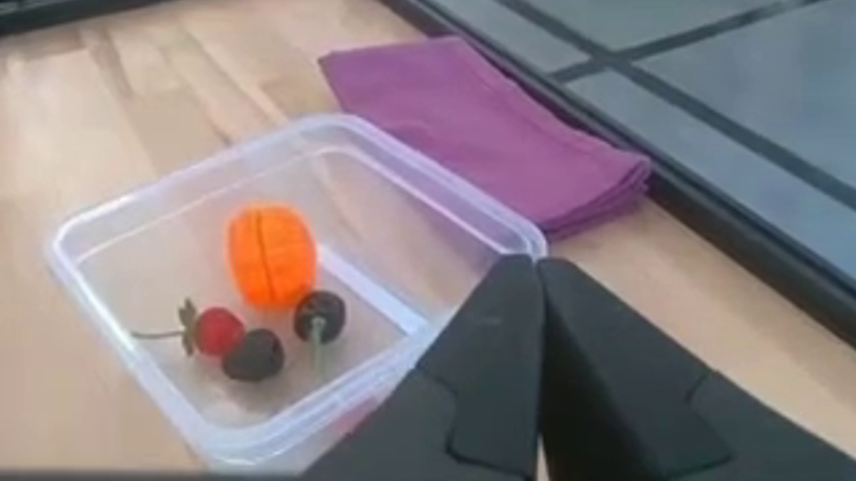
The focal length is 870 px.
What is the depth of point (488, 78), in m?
0.603
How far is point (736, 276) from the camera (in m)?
0.457
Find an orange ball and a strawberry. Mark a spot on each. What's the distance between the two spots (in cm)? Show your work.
Orange ball: at (274, 247), depth ≈ 41.4 cm
Strawberry: at (212, 330), depth ≈ 39.6 cm
Difference in the image plane ≈ 4.4 cm
Depth difference = 41.4 - 39.6 = 1.8 cm
Straight-line distance = sqrt(difference in the image plane^2 + depth difference^2) = sqrt(4.4^2 + 1.8^2) = 4.8 cm
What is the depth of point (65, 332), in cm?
42.6
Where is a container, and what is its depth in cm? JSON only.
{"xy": [410, 231], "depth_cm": 47.5}
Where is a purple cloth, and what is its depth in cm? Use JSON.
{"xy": [426, 89], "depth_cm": 59.9}
